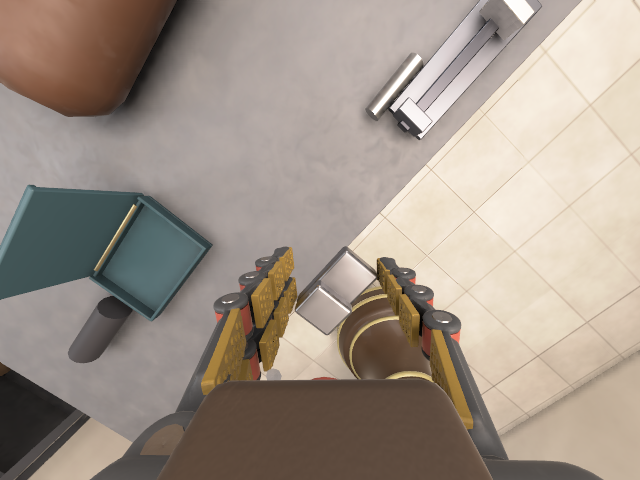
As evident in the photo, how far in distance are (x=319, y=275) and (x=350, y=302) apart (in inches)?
1.25

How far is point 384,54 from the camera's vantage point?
33.6cm

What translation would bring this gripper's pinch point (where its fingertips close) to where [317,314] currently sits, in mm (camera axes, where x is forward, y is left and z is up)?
(2, 13, -25)

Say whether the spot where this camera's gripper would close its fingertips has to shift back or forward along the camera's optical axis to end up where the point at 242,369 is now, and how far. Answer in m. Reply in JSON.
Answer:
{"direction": "back", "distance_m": 0.068}

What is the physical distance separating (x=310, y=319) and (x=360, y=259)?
0.06 meters

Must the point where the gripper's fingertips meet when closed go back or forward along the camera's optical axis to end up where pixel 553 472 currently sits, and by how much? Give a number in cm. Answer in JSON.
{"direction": "back", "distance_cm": 13.0}

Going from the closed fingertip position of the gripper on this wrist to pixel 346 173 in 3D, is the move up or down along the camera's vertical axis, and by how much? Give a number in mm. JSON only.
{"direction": "up", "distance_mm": 141}

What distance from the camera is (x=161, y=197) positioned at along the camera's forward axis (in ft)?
1.35

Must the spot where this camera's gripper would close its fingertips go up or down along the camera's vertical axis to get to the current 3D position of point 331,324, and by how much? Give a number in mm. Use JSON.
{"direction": "down", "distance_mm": 33}

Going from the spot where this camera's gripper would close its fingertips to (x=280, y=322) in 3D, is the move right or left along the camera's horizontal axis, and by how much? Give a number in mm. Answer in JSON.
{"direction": "left", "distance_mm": 35}

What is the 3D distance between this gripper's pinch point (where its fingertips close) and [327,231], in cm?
25.0

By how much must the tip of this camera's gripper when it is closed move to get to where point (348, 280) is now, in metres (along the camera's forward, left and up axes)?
(0.006, -0.010, -0.001)

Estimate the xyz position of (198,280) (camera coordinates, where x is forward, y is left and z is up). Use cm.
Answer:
(45.3, 24.0, -8.0)

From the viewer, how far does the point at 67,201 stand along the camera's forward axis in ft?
1.00

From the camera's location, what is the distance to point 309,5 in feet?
1.07

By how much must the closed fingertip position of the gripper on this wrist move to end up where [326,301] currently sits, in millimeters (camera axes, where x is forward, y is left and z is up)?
(-1, 6, -15)

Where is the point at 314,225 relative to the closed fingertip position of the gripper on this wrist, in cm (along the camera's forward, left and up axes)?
(24.4, 2.1, 5.6)

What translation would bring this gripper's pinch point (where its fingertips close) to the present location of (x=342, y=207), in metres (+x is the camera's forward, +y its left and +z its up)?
(0.233, -0.028, 0.086)

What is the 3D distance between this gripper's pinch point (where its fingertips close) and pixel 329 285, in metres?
0.01

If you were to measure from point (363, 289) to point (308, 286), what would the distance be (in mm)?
43
